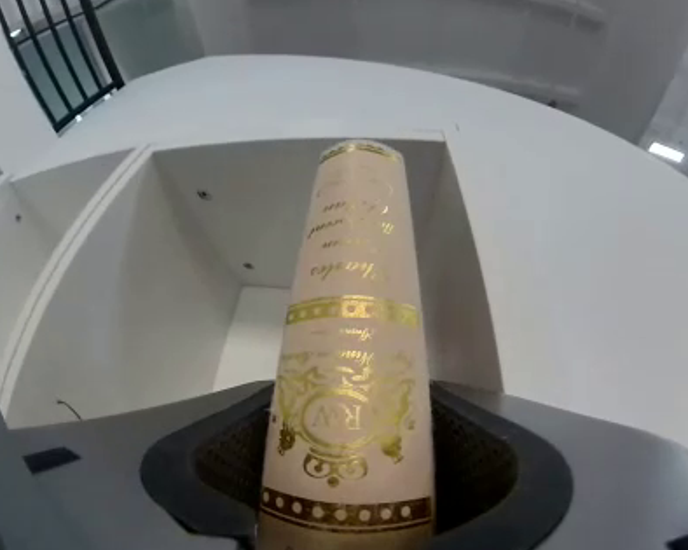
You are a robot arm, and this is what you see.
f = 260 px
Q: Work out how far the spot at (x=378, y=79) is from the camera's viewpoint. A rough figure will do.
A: About 0.86 metres
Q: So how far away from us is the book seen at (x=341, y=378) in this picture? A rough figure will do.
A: About 0.08 metres
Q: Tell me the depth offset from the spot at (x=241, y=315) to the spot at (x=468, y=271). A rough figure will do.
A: About -0.24 metres
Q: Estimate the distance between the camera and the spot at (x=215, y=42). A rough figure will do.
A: About 2.22 metres
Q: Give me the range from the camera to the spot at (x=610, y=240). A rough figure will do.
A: About 0.39 metres
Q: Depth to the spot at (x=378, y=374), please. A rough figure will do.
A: About 0.08 metres
